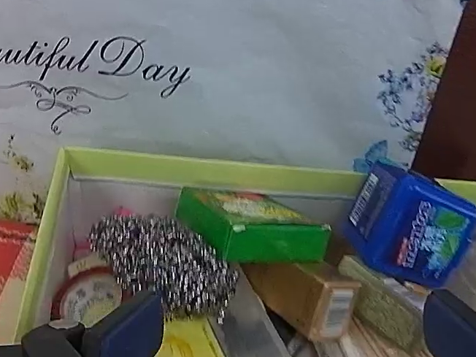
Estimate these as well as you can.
Does the blue container have a width larger than 20 centimeters? Return JSON.
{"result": false}
Compute the depth of the lime-green box near (90,181) in camera coordinates. [cm] Roughly is fine. Return JSON.
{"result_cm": 31}
What depth would a depth sensor at the camera report for the blue container in cm? Roughly is fine. Return JSON.
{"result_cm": 28}
